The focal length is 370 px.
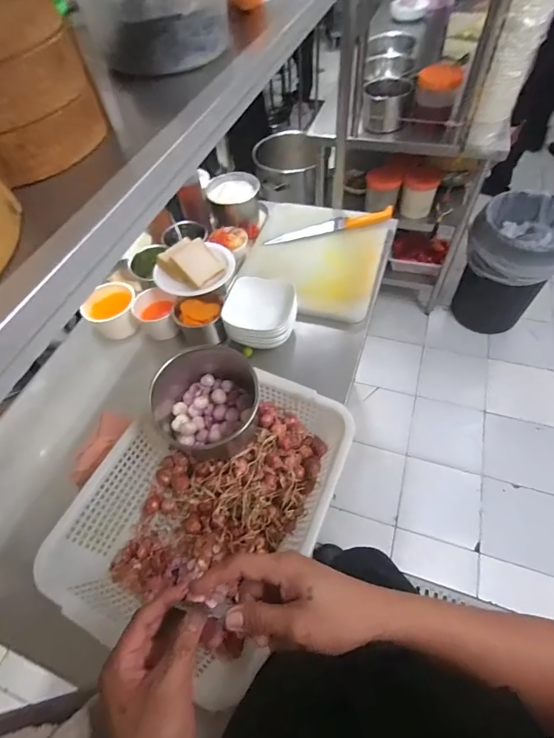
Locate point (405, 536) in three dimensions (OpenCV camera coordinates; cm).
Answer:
(48.0, 62.4, 137.6)

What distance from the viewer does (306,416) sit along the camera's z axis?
0.680 m

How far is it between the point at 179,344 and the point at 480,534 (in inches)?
51.26

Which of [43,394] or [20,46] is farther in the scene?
[43,394]

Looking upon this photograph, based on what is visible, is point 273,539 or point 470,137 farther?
point 470,137

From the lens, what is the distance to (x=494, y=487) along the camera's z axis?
1.407 meters

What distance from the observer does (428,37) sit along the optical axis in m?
1.774

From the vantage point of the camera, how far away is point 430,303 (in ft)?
6.195

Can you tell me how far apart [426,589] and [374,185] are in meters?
1.540

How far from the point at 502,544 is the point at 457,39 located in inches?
79.76

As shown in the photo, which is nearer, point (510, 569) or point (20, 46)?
point (20, 46)

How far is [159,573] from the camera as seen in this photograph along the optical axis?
0.586m

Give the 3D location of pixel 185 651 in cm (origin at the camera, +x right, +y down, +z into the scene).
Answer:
(-7.7, 24.0, 31.3)

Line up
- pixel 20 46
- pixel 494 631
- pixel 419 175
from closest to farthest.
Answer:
pixel 20 46 → pixel 494 631 → pixel 419 175

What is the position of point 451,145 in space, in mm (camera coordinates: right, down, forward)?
(580, -744, 1228)

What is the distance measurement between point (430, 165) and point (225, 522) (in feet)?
4.877

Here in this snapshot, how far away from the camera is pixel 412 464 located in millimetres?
1518

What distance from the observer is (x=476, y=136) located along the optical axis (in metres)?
1.166

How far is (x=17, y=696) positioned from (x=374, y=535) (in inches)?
52.78

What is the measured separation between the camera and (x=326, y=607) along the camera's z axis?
0.310m

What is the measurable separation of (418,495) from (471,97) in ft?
4.562

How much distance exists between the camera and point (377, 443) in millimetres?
1635

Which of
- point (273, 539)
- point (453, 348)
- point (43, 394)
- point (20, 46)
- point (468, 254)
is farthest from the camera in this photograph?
point (453, 348)
